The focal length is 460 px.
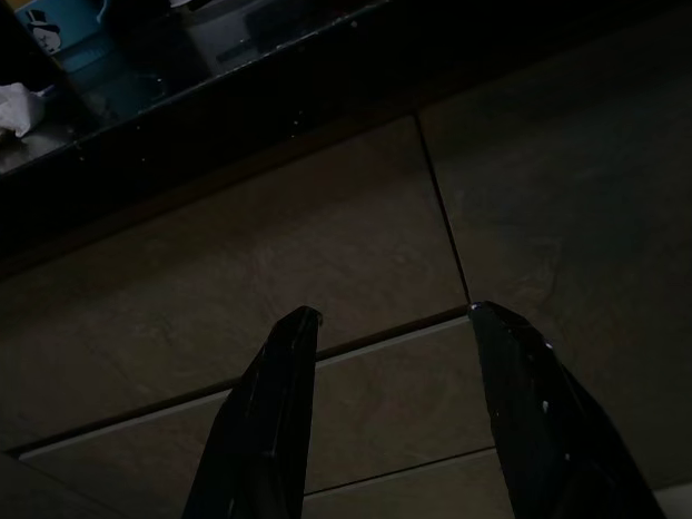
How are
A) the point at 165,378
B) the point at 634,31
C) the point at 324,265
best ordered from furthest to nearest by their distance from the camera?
the point at 165,378
the point at 324,265
the point at 634,31

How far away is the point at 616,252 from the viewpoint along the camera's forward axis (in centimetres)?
34.2

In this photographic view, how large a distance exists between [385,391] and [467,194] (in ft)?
0.730

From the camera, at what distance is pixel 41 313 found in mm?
347

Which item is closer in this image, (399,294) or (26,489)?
(399,294)

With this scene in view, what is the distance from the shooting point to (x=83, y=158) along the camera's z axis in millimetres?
244

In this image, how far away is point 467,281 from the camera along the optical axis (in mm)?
352

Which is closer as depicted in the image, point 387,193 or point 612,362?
point 387,193

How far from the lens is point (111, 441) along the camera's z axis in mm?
464

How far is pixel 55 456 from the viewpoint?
474mm

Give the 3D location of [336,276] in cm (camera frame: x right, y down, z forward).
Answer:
(-0.7, 1.3, 34.0)

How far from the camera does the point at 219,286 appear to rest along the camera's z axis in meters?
0.339

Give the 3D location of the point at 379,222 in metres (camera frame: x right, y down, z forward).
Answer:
(0.024, -0.026, 0.311)

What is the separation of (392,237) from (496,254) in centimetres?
8.3

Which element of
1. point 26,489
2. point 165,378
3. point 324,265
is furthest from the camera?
point 26,489

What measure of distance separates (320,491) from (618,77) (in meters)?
0.535

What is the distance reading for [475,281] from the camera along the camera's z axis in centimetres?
35.2

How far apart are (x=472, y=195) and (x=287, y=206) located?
124 mm

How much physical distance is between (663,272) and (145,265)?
0.404 metres

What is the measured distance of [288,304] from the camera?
0.355 metres

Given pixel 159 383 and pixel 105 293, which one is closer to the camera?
pixel 105 293

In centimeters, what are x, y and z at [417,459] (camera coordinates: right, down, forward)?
(8.4, 23.3, 52.5)
